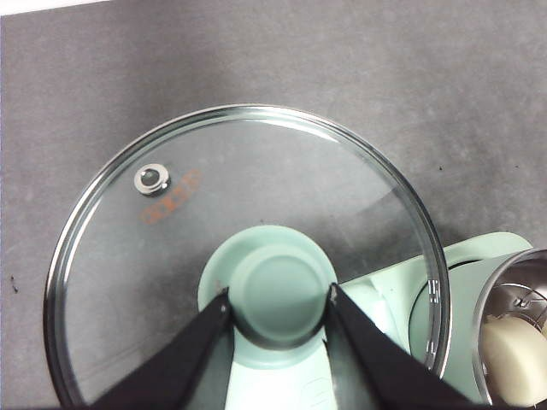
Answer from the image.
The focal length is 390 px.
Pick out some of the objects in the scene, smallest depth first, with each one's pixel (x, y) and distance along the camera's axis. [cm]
pale yellow object: [514, 351], 28.9 cm
metal mixing bowl: [518, 287], 32.1 cm

